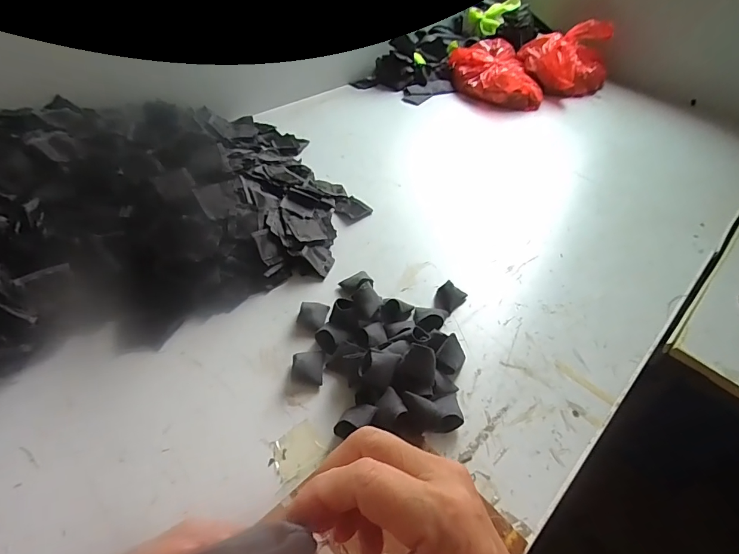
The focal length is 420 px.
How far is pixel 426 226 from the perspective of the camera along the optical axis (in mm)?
676

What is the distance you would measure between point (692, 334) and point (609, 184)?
0.36m

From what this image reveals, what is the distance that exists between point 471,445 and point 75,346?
461mm

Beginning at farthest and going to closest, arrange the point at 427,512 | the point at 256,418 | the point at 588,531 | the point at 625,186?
the point at 588,531 → the point at 625,186 → the point at 256,418 → the point at 427,512

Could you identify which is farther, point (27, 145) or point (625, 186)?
point (625, 186)

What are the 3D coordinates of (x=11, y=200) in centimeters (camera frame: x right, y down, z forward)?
(-41.2, -8.9, 50.2)

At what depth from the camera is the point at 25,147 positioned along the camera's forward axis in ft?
1.87

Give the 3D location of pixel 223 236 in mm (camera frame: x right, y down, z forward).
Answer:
(-187, -53, 547)

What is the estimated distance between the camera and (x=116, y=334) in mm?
513

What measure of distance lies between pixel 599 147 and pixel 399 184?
1.573 feet

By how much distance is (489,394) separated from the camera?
472 mm

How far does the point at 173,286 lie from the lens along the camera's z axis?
530 millimetres

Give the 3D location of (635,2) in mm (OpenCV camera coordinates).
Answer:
(657, -679, 994)

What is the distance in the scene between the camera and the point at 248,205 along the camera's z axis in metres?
0.58

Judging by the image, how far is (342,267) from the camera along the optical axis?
608 millimetres

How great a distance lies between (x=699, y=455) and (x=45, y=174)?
107.9 cm

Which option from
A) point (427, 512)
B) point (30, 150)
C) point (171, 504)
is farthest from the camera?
point (30, 150)

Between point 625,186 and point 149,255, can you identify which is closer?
point 149,255

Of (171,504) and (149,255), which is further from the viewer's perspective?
(149,255)

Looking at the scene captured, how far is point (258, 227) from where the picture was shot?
57.8 centimetres

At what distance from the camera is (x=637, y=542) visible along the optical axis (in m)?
0.82

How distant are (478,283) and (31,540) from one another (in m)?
0.54

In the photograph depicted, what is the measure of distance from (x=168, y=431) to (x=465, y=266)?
1.399 ft
